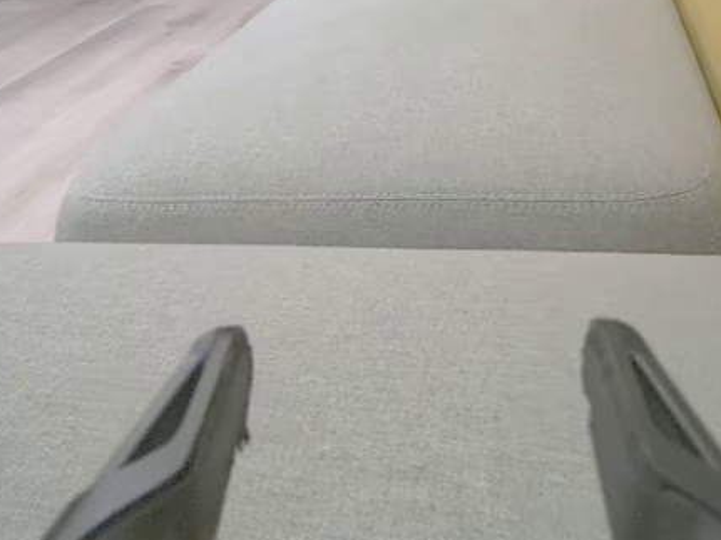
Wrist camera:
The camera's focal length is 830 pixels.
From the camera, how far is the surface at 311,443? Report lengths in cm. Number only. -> 31.3
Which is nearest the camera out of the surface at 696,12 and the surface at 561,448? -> surface at 561,448
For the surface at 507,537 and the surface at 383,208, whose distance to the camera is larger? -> surface at 383,208
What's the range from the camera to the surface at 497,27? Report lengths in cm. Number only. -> 83.4
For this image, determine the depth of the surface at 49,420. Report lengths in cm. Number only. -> 34.6
